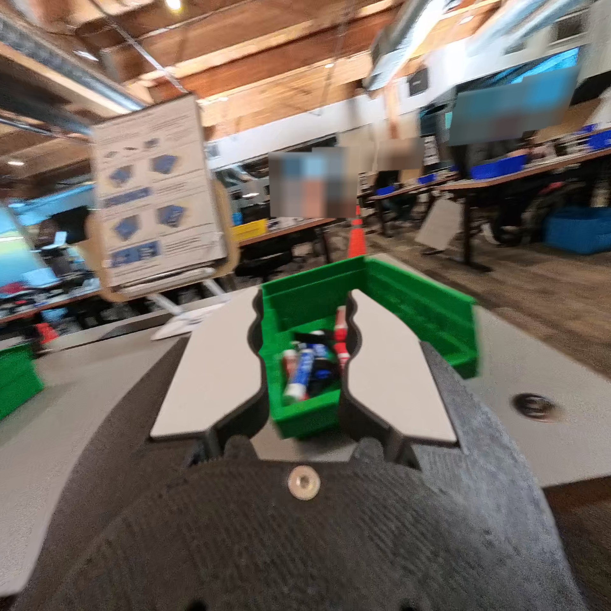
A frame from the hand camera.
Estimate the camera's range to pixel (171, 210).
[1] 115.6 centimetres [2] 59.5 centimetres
2

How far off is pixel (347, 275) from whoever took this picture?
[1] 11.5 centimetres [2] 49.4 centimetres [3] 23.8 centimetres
2

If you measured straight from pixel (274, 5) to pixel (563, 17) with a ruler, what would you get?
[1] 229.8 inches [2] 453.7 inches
1

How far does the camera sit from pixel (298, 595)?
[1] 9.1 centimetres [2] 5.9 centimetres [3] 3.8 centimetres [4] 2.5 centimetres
3

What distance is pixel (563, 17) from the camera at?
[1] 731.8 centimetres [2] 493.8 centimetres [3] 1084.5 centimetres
2

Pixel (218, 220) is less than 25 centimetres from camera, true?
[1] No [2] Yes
1

